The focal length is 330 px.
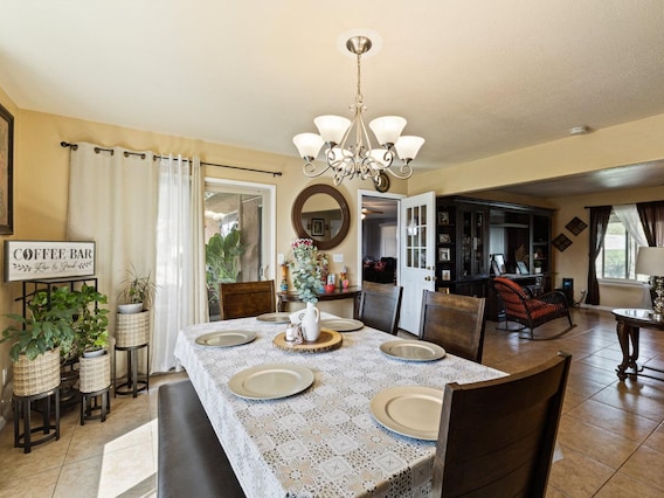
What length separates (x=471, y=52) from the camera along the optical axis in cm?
176

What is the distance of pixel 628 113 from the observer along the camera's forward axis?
247 cm

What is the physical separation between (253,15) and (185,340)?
5.65ft

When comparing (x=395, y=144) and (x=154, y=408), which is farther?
(x=154, y=408)

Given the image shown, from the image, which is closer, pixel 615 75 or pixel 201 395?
pixel 201 395

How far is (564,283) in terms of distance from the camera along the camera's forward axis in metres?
6.73

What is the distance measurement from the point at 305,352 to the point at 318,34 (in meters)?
1.61

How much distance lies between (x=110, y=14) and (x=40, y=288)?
87.9 inches

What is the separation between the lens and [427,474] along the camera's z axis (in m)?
0.82

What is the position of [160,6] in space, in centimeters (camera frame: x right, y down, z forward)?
(-77, -109, 152)

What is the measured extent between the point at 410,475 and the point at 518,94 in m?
2.45

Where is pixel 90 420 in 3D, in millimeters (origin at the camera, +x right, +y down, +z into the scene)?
(-1739, 1240, 2465)

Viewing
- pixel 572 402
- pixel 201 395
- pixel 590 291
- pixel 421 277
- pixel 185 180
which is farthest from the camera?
pixel 590 291

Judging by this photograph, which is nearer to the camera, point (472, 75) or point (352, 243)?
point (472, 75)

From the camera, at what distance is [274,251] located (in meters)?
3.80

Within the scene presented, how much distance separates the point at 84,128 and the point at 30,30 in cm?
135

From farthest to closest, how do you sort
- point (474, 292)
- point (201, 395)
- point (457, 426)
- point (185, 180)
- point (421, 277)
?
point (474, 292)
point (421, 277)
point (185, 180)
point (201, 395)
point (457, 426)

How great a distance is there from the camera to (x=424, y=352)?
161 centimetres

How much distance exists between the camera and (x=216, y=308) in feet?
12.3

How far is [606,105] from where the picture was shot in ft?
7.70

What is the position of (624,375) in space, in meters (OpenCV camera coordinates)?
(2.80, 1.21, 2.99)

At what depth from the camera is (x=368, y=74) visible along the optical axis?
2.03 metres

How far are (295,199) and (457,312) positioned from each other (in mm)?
2539
